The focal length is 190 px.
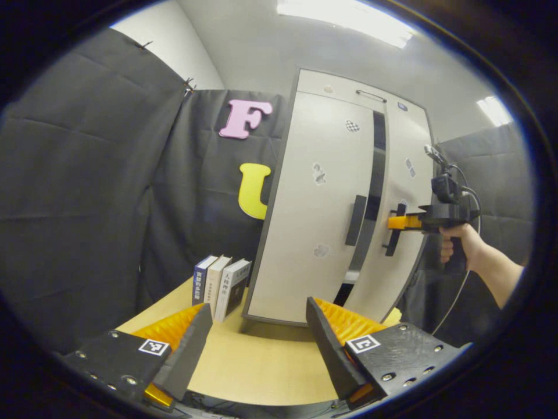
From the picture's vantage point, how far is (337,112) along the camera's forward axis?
51.9 cm

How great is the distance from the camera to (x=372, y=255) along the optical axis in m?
0.502

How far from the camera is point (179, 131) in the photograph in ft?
3.368

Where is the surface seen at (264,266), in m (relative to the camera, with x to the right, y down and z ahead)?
(-0.042, 0.199, 0.542)

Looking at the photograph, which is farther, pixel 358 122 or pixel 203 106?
pixel 203 106

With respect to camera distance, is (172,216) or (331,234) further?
(172,216)

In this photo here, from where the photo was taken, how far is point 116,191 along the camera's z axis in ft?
2.354

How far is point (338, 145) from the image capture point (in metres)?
0.521

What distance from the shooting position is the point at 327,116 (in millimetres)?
521

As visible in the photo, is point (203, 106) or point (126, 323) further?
point (203, 106)

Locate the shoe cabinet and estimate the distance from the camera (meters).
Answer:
(337, 204), 0.526 meters

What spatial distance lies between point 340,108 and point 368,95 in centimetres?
16.8

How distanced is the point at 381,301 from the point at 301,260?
35.2cm

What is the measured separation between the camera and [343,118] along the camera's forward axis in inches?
20.42

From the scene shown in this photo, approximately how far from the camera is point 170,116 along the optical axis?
1.000m

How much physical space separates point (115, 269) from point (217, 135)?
115.8cm

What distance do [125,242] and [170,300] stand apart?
0.498 m

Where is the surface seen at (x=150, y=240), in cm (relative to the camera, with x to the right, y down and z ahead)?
(-84.9, 23.8, 101.1)
